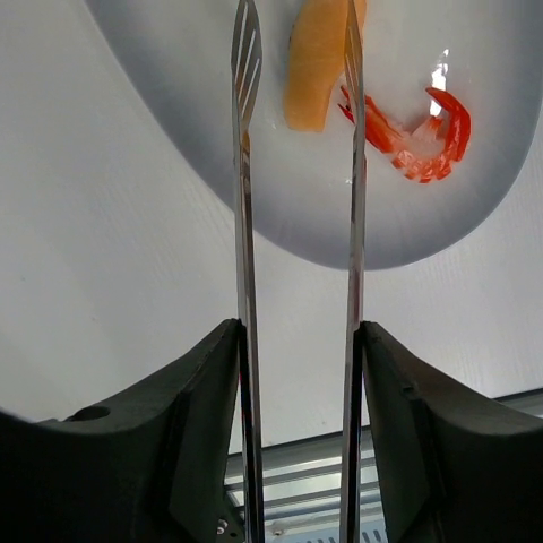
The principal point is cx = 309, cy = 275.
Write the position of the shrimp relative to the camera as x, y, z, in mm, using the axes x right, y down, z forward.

(53, -70, 240)

